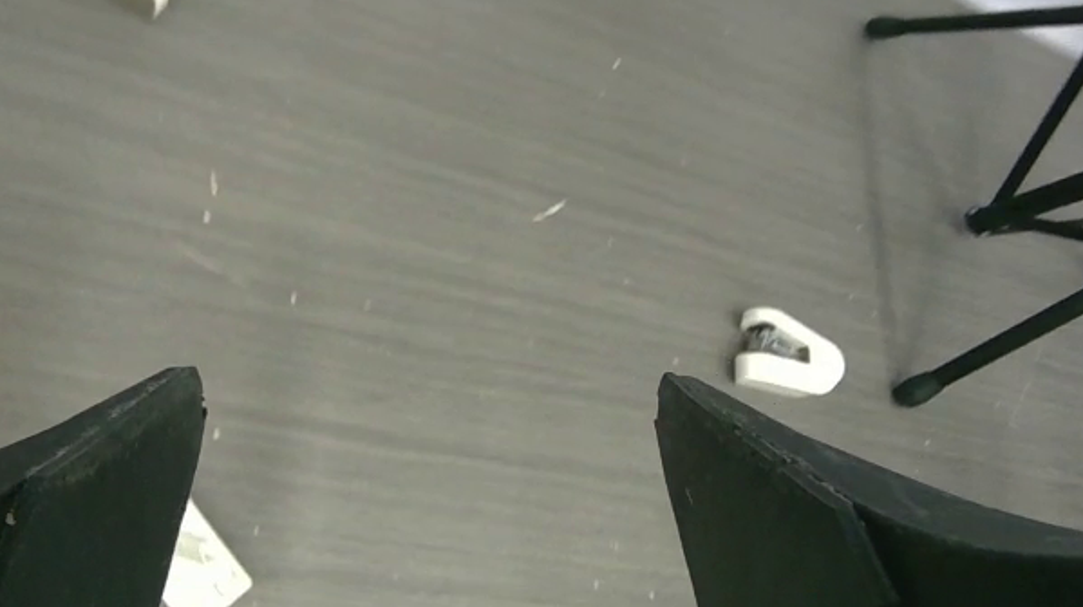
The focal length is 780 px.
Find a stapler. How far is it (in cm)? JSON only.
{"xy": [789, 362], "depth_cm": 45.4}
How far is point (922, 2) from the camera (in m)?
0.65
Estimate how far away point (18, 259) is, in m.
0.33
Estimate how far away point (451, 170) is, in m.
0.43
